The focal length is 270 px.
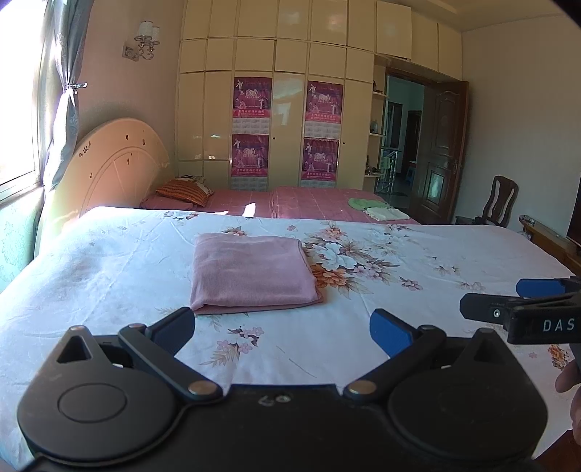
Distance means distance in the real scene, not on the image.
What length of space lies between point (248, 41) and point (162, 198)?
6.117ft

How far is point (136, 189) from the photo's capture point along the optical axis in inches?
65.59

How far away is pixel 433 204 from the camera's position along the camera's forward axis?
335.5 cm

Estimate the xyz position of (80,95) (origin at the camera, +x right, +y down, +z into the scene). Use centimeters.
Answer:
(-104.6, -78.5, 92.9)

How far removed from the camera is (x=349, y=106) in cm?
261.4

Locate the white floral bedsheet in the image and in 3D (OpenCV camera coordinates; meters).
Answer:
(418, 261), at (0.366, 0.039, 0.675)

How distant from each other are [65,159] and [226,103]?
2.011m

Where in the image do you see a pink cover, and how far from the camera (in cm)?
[312,203], 197.6 cm

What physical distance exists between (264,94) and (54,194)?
2281mm

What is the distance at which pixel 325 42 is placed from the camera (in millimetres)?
2244

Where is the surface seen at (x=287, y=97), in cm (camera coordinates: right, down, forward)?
(4.2, -156.1, 252.2)

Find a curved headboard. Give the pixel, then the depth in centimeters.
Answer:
[116, 167], 136.1 centimeters

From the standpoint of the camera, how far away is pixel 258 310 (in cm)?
47.6

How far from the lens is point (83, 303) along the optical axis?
427mm

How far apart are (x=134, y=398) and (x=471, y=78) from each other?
12.737 ft

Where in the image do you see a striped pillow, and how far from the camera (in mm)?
[185, 192], 1947 mm

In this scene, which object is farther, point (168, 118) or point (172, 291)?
point (168, 118)

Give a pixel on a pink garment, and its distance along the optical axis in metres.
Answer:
(251, 272), 0.541 metres

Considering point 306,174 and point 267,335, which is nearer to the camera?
point 267,335

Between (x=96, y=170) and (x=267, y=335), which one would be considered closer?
(x=267, y=335)

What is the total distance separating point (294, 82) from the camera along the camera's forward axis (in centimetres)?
245.0

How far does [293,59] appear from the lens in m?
2.324
